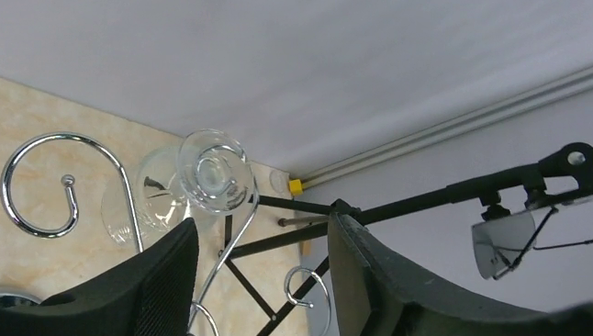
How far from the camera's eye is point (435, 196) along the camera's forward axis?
0.469 metres

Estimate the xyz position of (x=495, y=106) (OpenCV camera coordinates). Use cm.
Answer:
(35.3, -11.0, 73.2)

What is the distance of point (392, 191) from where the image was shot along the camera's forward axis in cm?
84.4

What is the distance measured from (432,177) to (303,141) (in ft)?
0.867

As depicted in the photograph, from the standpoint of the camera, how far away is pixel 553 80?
68.4 cm

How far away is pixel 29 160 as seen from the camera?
1.548 ft

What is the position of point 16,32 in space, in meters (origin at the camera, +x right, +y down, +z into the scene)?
(-0.311, -0.151, 0.418)

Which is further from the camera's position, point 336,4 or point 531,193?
point 336,4

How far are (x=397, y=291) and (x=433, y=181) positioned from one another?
759mm

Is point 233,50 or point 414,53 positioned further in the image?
point 414,53

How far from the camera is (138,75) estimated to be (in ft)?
1.719

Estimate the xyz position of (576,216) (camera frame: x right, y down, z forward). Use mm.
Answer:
(437, 76, 646)

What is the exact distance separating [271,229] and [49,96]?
18.40 inches

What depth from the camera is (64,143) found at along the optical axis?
1.691ft

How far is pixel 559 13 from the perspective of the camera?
1.757 feet

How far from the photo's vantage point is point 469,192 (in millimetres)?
452

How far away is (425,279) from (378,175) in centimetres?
79.5

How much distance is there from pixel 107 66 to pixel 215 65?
0.139 metres

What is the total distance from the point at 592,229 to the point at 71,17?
771 mm

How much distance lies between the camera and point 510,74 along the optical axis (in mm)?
659

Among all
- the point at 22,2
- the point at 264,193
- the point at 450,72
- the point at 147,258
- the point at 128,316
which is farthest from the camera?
the point at 264,193

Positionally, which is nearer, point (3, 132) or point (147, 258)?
point (147, 258)

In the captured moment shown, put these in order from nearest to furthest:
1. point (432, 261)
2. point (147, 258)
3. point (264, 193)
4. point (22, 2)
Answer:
1. point (147, 258)
2. point (22, 2)
3. point (432, 261)
4. point (264, 193)
